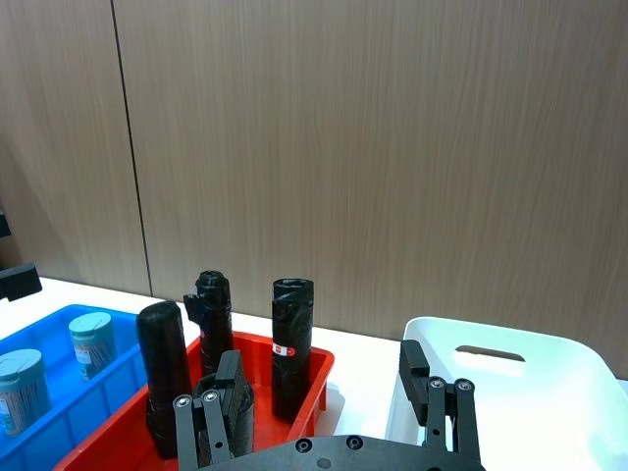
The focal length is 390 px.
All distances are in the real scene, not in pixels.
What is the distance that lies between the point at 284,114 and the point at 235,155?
0.340 ft

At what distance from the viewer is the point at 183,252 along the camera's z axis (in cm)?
69.6

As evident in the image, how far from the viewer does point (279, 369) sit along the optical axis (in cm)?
43.2

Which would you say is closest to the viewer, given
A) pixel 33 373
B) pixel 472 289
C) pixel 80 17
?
pixel 33 373

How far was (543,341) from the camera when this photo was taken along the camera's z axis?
0.426 metres

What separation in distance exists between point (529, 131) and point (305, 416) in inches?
16.76

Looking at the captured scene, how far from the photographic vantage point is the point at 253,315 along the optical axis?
0.692 meters

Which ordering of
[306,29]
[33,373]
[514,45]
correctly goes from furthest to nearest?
1. [306,29]
2. [514,45]
3. [33,373]

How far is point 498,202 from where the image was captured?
514mm

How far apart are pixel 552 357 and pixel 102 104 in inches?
29.66

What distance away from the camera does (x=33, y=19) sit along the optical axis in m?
0.636

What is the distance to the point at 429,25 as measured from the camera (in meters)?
0.478

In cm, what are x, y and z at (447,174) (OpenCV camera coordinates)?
(18.5, -8.4, 52.4)

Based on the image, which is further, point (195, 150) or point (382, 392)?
point (195, 150)

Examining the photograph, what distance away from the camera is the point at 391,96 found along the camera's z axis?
517mm

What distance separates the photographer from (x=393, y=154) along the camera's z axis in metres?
0.537

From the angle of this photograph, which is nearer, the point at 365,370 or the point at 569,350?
the point at 569,350

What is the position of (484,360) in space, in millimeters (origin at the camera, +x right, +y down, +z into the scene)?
(202, 146, 450)

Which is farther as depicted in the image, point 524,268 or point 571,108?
point 524,268

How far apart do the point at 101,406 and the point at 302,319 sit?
0.793ft

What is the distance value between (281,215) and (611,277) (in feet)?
1.521

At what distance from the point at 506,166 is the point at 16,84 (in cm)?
82.6

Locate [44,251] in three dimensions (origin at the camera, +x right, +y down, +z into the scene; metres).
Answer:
(-0.557, 0.033, 0.798)
